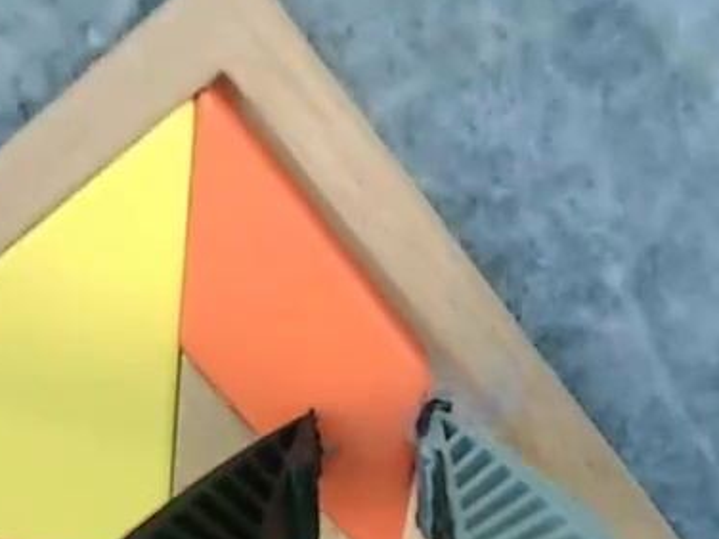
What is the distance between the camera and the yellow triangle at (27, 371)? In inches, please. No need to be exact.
The yellow triangle at (27, 371) sits about 5 in away.
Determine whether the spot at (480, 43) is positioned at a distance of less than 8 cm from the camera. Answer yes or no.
No
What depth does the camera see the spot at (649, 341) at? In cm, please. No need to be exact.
It's 12 cm away.
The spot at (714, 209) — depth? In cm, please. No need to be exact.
Somewhere near 12 cm.
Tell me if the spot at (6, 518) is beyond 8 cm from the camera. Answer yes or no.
Yes
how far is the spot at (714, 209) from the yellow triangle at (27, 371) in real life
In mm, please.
I'd say 95 mm.
